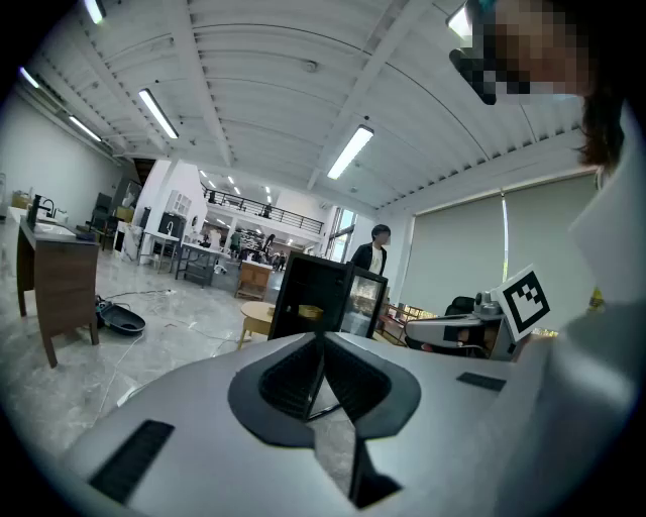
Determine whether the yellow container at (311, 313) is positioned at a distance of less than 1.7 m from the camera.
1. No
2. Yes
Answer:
2. Yes
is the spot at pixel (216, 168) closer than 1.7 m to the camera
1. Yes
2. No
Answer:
2. No
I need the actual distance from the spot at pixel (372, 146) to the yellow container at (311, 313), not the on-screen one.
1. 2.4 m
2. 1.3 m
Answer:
1. 2.4 m
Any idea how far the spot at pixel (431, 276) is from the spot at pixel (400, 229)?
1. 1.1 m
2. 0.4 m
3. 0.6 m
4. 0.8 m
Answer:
1. 1.1 m
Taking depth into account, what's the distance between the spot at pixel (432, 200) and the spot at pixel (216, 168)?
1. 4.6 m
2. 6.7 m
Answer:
1. 4.6 m
